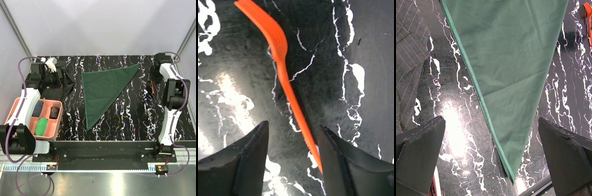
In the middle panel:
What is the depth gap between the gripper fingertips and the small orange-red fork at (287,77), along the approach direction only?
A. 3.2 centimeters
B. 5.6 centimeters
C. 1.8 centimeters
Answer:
A
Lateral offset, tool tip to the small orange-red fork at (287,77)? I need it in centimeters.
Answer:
Left 0.3 centimeters
